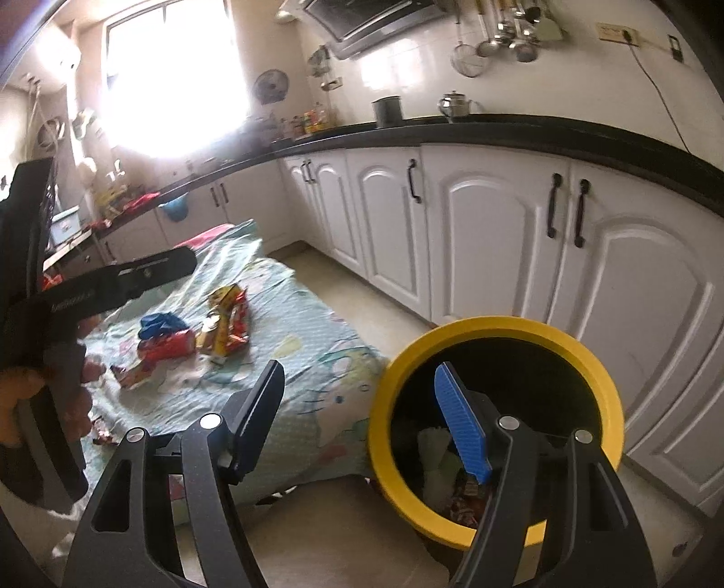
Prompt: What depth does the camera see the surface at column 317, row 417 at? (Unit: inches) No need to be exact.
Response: It's roughly 8 in from the lens.

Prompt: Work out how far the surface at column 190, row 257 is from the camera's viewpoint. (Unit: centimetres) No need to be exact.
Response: Estimated at 15 cm.

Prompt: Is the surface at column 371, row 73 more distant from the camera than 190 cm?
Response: No.

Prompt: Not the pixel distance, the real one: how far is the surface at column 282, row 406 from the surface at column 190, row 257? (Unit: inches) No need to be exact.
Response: They're about 6 in apart.

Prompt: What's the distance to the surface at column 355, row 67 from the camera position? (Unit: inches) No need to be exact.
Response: I'd say 52 in.

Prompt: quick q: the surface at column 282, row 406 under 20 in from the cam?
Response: Yes.

